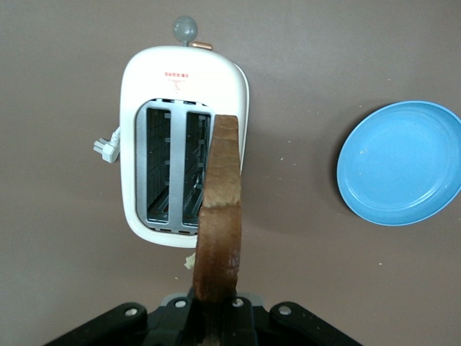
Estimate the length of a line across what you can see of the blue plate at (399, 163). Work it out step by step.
True span ≈ 19.7 cm
Edge pixels: (399, 102), (399, 225)
Span in pixels = 225 - 102 = 123 px
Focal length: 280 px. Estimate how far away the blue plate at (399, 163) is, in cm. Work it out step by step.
Distance = focal length * true span / span in pixels = 280 * 19.7 / 123 = 44.8 cm
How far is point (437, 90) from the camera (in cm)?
40.7
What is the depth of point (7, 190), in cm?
49.7
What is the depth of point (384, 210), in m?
0.46
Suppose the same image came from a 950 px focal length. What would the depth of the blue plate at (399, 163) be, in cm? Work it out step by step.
Distance = focal length * true span / span in pixels = 950 * 19.7 / 123 = 152.2 cm
